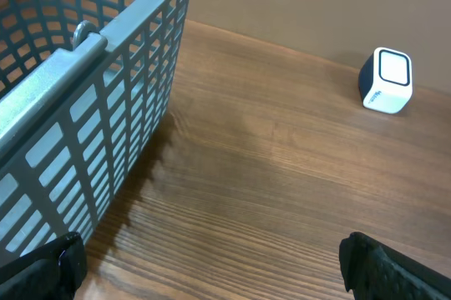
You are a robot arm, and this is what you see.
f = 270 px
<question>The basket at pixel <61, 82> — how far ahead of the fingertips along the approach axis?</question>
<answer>about 6.0 centimeters</answer>
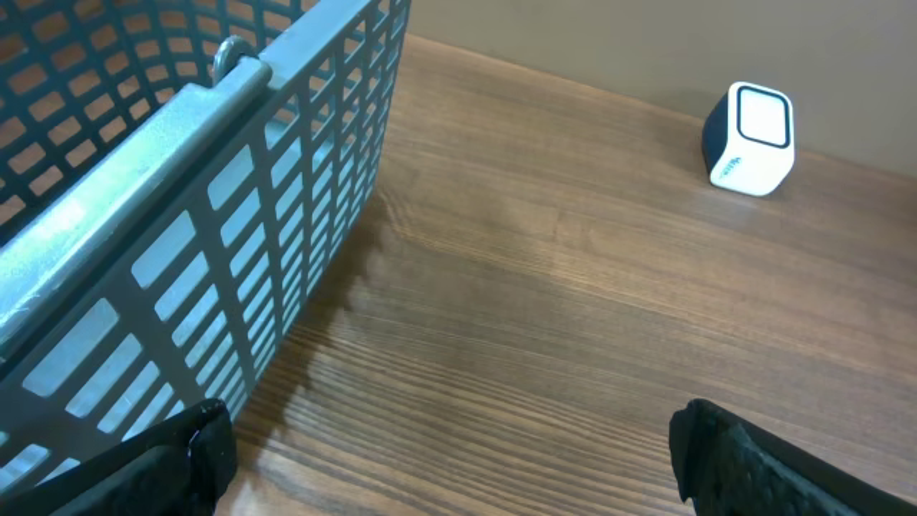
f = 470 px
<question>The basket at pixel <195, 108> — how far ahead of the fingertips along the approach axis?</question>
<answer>about 7.2 centimeters</answer>
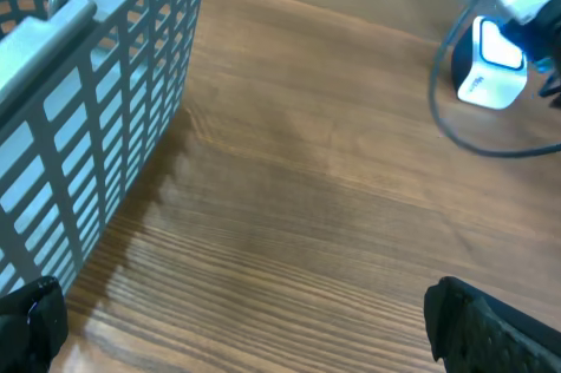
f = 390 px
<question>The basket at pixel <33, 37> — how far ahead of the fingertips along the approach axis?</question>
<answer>about 7.2 centimeters</answer>
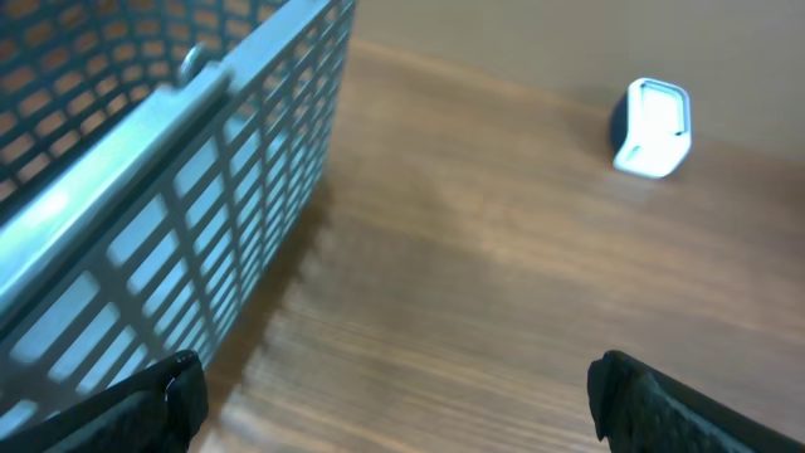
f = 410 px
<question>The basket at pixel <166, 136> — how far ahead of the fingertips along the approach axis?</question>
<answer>about 6.2 centimeters</answer>
